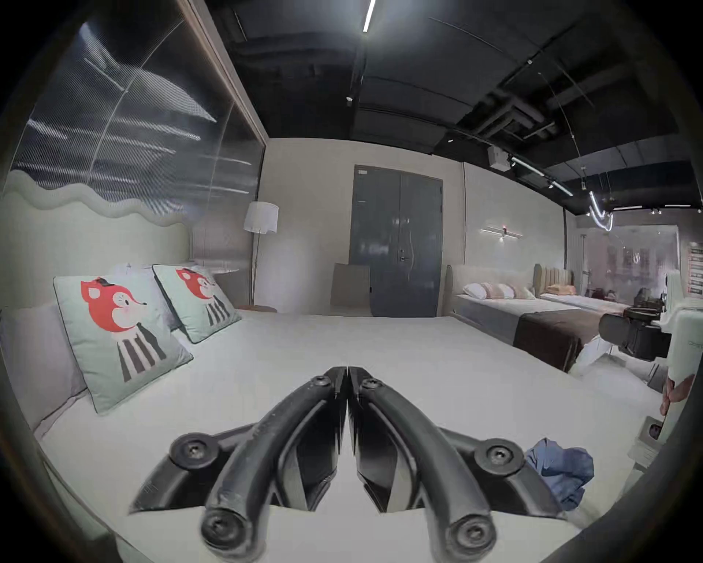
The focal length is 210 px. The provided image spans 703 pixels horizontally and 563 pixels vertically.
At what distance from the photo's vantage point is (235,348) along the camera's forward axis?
715 mm

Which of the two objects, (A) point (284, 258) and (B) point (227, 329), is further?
(A) point (284, 258)

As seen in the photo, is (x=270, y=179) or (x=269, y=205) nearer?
(x=269, y=205)

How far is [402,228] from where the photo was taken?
9.703 feet

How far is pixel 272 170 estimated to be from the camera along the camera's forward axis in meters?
2.647

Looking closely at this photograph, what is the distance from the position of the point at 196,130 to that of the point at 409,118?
239.3 centimetres

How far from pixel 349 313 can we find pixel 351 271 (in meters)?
0.469

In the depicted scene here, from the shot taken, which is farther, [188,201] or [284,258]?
[284,258]

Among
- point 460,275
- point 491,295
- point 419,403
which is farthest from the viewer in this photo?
point 460,275

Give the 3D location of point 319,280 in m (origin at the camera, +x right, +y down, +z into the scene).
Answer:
(-0.444, -0.001, 2.850)

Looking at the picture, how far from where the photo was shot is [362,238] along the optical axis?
289.8 centimetres

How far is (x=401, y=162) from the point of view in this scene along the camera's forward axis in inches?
112.60

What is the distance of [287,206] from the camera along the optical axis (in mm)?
2714

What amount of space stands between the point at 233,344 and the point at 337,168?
2.786 meters

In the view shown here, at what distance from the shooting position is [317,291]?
2854 millimetres

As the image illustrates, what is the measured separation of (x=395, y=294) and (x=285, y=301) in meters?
1.587

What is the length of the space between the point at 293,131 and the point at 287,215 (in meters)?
1.419

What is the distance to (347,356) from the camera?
0.756 metres

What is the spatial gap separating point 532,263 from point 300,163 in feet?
15.606

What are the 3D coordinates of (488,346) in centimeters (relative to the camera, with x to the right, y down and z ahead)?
(66.7, 32.2, 84.5)

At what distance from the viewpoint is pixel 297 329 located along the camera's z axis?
103.3cm

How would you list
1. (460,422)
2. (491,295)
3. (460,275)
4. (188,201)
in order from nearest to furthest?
1. (460,422)
2. (188,201)
3. (491,295)
4. (460,275)

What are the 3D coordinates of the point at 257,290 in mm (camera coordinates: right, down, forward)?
(-1315, 136, 2701)
